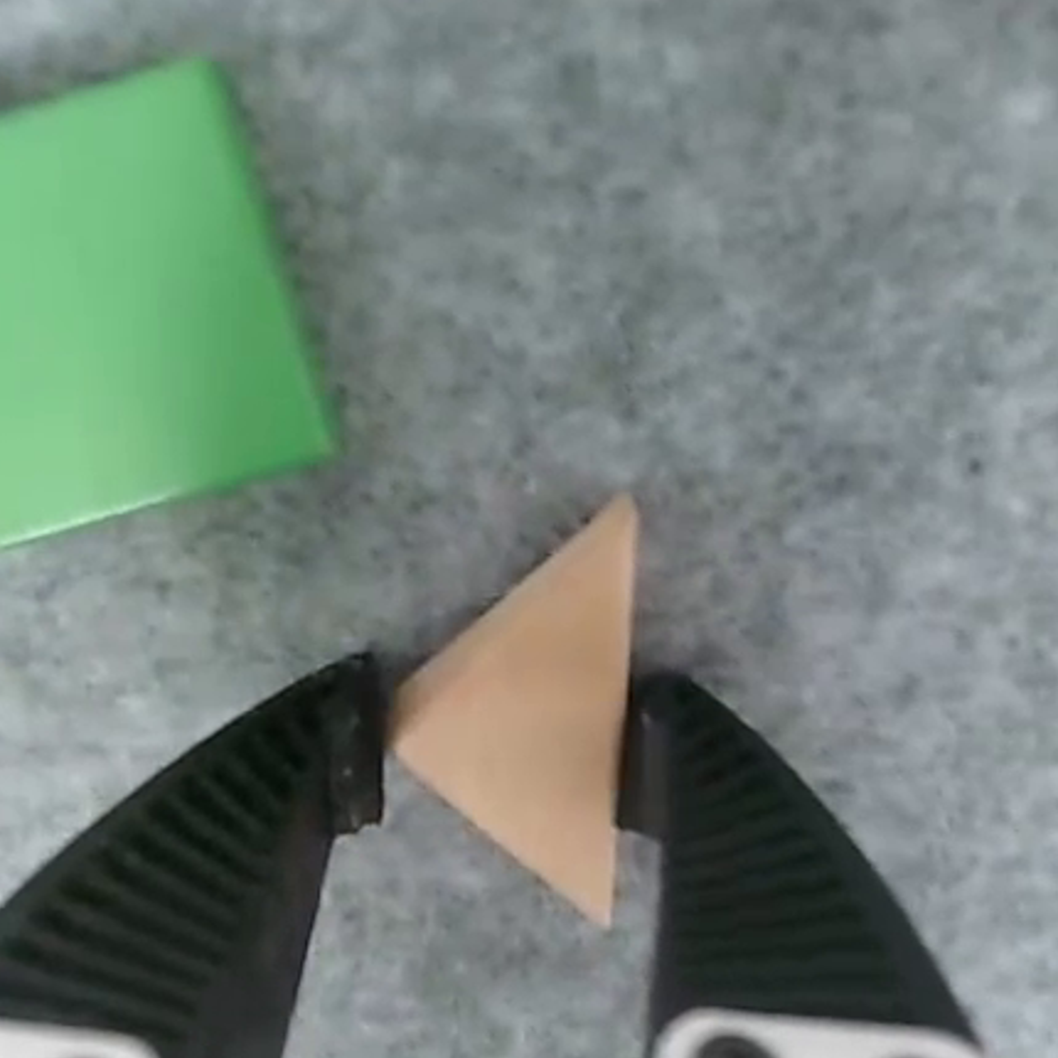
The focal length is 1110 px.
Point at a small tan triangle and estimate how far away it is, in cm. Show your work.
Location: (525, 695)
Edge pixels: (393, 694), (626, 710)
Apparent size = sqrt((626 - 393)^2 + (710 - 694)^2) = 234 px
Actual size: about 2.5 cm
Distance from the camera = focal length * actual size / apparent size = 1110 * 2.5 / 234 = 11.9 cm
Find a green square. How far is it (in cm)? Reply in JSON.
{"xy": [75, 294], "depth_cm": 9.8}
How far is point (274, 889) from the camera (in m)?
0.093
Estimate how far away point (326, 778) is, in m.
0.109
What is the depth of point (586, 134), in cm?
10.1
